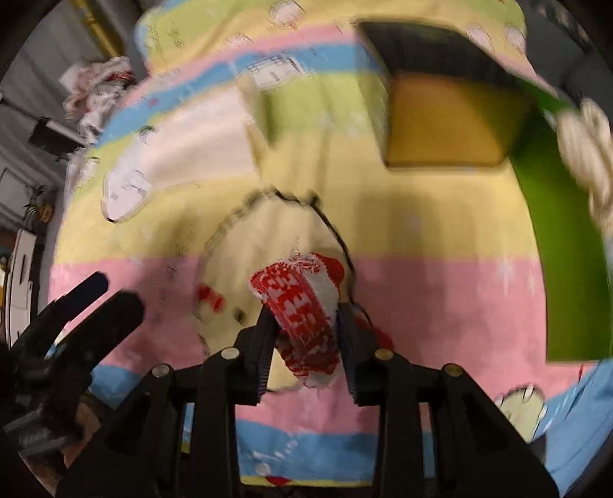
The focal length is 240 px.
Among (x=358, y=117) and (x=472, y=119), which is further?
(x=358, y=117)

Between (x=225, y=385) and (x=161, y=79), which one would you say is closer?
(x=225, y=385)

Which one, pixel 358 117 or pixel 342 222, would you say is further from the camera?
pixel 358 117

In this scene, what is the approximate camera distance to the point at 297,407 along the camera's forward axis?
125 millimetres

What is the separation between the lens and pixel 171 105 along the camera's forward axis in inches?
10.94

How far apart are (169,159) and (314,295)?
6.99 inches

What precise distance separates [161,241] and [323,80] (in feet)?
0.837

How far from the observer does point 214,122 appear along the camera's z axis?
0.161 m

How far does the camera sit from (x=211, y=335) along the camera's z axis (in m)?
0.148

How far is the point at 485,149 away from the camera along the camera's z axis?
0.136 metres

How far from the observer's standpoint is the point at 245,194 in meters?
0.190

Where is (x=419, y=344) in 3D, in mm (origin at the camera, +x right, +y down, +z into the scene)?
(69, 58, 127)

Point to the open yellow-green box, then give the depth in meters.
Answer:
(452, 118), 0.116 meters

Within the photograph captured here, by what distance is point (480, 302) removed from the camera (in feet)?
0.412

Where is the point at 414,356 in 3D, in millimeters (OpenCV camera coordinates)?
(66, 66, 125)

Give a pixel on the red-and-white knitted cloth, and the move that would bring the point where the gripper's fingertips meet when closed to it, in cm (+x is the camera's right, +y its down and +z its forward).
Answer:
[302, 306], offset (-0.4, -1.1, -2.6)

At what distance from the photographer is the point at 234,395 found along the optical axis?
66 millimetres

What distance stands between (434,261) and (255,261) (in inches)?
4.93

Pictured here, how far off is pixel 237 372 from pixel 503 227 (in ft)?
0.663
